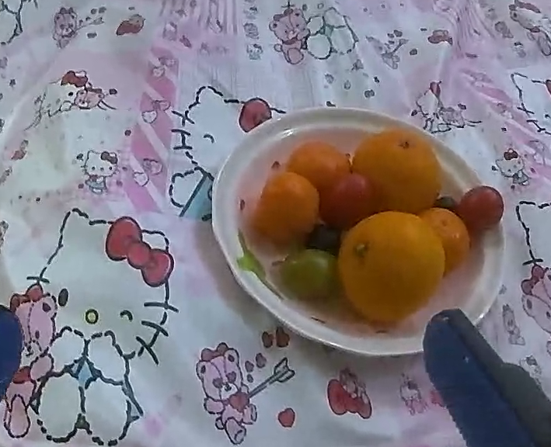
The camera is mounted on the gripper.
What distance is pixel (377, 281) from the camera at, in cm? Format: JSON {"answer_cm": 25.4}
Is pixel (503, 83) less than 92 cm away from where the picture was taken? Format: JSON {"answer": true}
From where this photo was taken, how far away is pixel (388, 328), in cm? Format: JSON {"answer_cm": 27.2}
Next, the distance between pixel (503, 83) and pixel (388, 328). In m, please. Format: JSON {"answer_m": 0.293}
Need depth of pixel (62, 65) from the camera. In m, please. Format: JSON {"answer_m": 0.360}
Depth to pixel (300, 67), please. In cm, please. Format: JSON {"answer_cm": 41.1}
